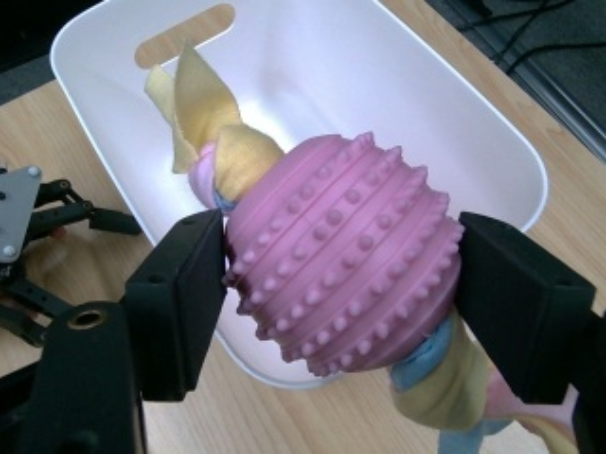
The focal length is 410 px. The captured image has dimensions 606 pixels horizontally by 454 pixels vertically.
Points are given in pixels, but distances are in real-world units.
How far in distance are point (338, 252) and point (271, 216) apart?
17mm

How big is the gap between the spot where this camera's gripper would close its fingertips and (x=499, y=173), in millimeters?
160

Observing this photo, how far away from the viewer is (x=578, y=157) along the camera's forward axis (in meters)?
0.376

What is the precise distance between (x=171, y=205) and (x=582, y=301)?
0.317 m

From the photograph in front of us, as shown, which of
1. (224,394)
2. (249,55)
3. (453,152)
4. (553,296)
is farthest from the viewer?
(249,55)

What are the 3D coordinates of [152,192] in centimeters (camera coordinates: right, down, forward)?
(-11.7, -2.7, 31.8)

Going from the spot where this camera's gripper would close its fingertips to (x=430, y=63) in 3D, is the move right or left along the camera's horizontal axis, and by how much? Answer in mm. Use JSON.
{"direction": "right", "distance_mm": 63}

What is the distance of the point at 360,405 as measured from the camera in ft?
0.975

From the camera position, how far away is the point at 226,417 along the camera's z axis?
0.972 ft

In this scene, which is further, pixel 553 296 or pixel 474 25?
pixel 474 25

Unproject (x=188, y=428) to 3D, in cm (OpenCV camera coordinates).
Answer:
(-8.2, 14.5, 29.4)

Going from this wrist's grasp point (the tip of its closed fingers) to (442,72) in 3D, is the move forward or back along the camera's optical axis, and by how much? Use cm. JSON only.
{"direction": "forward", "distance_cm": 11.6}

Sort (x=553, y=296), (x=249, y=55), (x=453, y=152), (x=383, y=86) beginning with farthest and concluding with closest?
(x=249, y=55) → (x=383, y=86) → (x=453, y=152) → (x=553, y=296)

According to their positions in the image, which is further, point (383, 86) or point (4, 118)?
point (4, 118)

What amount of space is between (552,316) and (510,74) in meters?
1.396

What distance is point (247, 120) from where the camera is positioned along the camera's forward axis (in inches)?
15.19

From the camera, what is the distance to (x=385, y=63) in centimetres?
26.6

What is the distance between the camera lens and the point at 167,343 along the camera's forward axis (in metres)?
0.072

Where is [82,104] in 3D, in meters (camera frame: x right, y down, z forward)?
(-0.126, -0.070, 0.233)

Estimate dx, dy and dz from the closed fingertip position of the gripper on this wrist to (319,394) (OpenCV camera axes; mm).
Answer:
(2, 114, 188)

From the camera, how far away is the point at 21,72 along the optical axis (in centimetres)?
129.0

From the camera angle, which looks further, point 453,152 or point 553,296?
point 453,152

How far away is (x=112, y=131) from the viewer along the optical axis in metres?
0.271

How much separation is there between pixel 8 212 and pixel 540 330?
10.24 inches

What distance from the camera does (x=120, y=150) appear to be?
266mm

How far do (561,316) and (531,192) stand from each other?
0.529 feet

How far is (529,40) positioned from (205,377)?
1.440m
